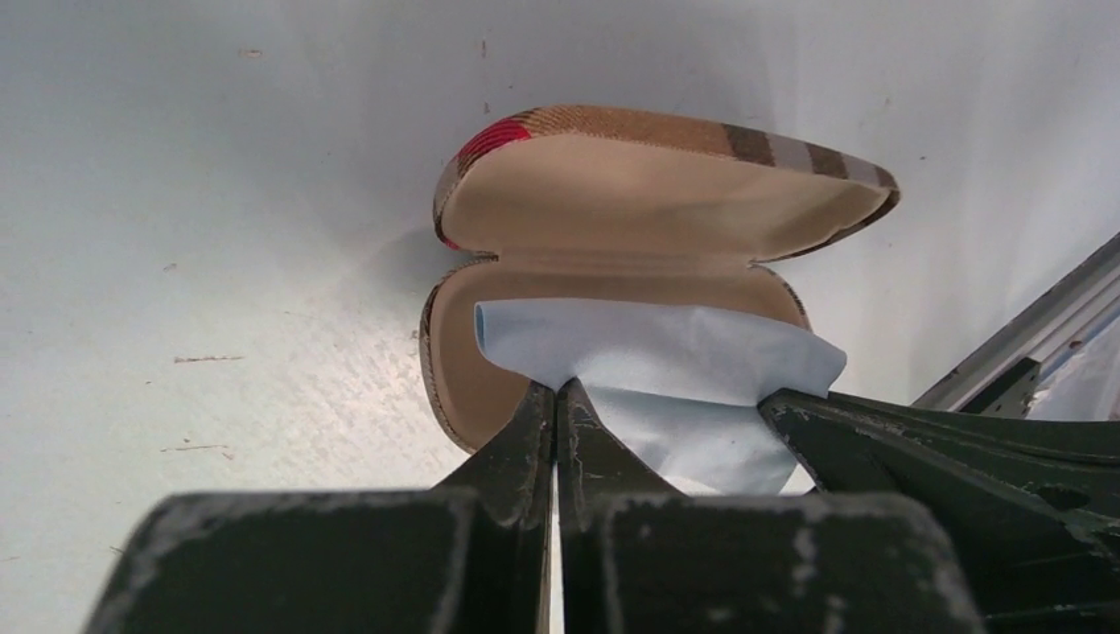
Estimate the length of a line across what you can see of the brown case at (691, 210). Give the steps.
Real size: about 13.4 cm
Edges: (424, 308), (846, 154)
Size in pixels = sqrt((846 - 424)^2 + (308 - 154)^2) = 449 px
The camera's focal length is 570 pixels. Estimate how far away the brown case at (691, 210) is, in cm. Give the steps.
Distance = focal length * real size / size in pixels = 570 * 13.4 / 449 = 17.0 cm
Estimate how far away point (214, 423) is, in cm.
16.0
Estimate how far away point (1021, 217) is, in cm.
34.0
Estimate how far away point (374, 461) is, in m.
0.192
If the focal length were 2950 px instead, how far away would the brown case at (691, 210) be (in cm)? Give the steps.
Distance = focal length * real size / size in pixels = 2950 * 13.4 / 449 = 88.0 cm
